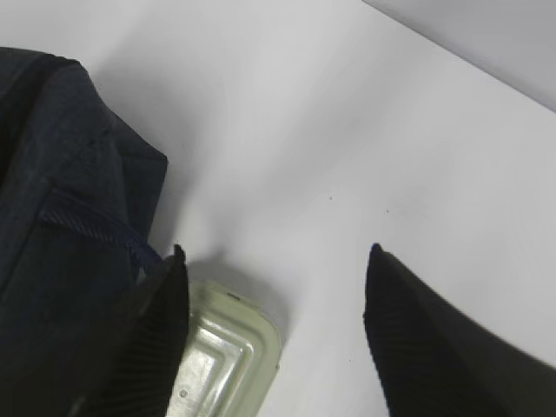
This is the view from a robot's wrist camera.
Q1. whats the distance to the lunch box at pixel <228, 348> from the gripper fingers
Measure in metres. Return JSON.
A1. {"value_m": 0.186}

